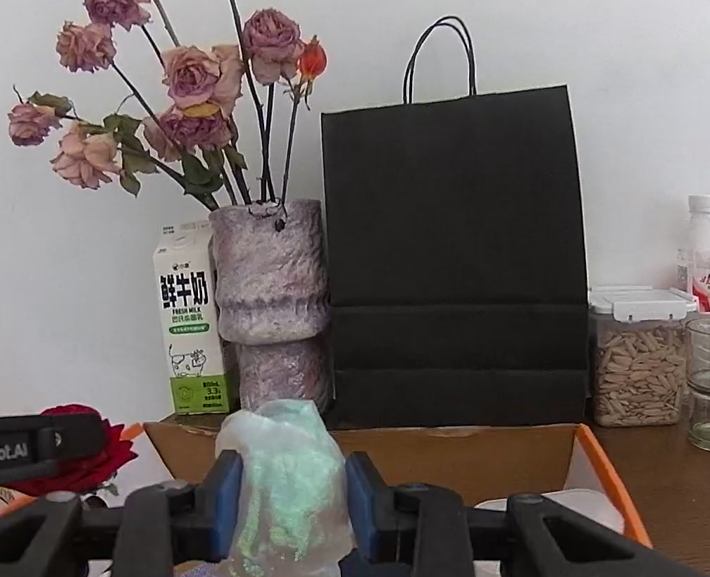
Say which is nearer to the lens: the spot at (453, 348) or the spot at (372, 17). the spot at (453, 348)
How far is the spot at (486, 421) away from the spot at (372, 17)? That's roughly 47.8 centimetres.
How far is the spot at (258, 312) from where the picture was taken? That's 53.7 centimetres.
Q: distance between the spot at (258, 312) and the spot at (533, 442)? roughly 31.7 centimetres
